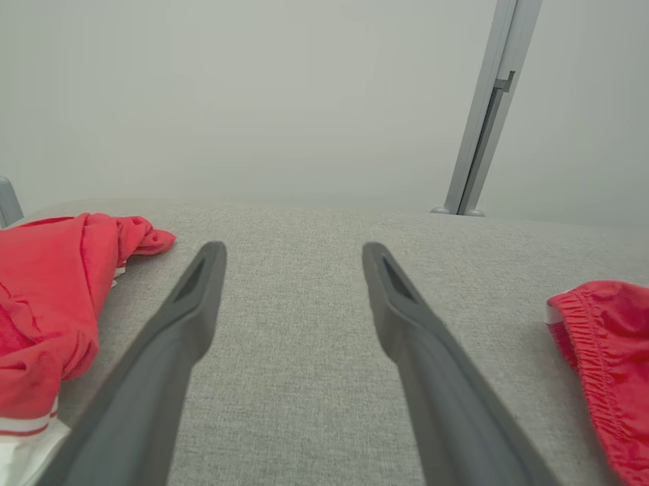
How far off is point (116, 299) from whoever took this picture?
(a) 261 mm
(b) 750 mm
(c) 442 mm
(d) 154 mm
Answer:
a
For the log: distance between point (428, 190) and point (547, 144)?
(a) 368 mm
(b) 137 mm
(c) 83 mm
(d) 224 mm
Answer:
d
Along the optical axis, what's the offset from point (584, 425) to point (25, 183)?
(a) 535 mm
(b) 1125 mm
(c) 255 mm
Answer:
a
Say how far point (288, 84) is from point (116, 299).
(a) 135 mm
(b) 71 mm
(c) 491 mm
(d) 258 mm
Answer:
c
